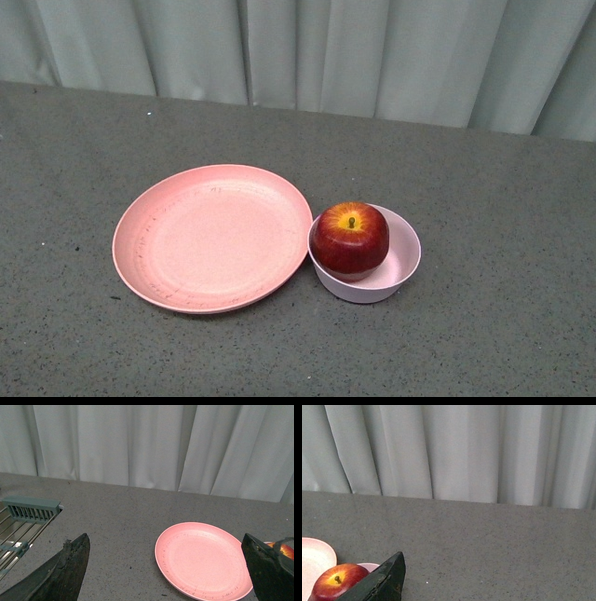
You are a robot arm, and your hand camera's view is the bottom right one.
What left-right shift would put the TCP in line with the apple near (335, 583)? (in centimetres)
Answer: Something like 21.0 centimetres left.
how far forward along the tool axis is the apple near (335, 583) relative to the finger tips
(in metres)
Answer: Still 0.168 metres.
